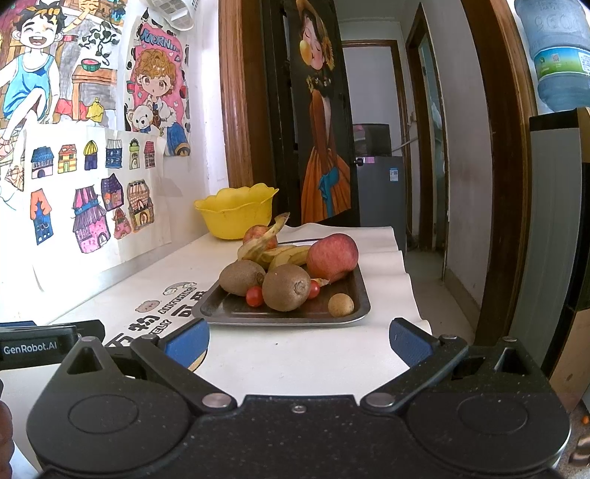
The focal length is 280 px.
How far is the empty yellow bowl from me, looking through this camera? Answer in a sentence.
Its depth is about 619 mm.
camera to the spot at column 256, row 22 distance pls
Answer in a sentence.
The depth is 781 mm.
